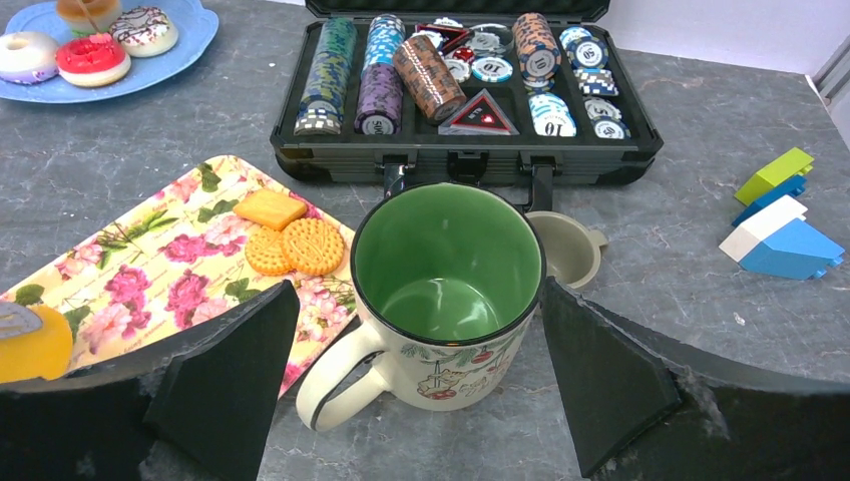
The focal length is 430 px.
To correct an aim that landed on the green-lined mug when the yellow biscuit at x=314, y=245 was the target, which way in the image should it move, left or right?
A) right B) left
B) left
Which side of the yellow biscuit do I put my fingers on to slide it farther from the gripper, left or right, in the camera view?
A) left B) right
B) right
